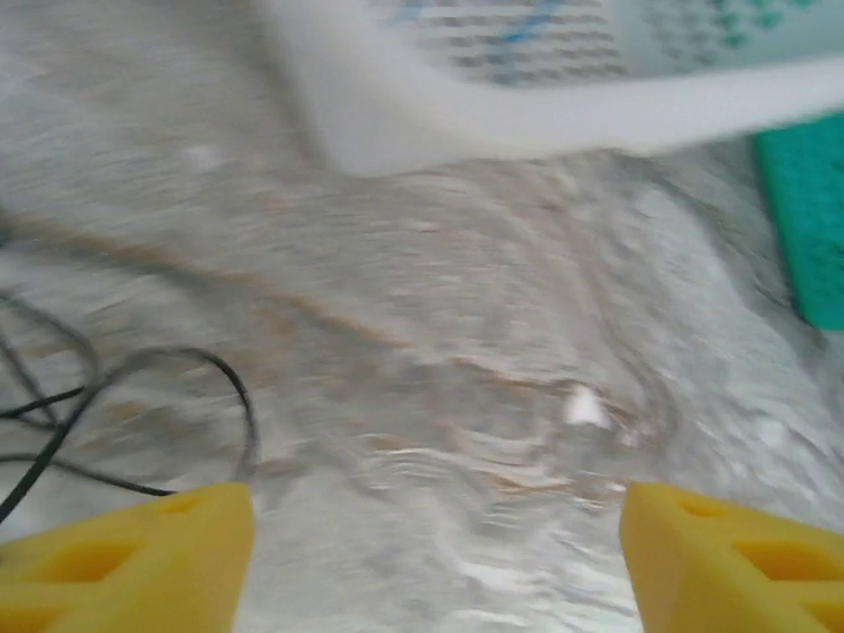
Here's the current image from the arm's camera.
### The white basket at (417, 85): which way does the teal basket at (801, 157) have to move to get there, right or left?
left

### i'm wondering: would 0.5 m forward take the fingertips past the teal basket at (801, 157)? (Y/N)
Y

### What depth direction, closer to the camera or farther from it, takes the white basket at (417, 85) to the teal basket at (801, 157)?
farther

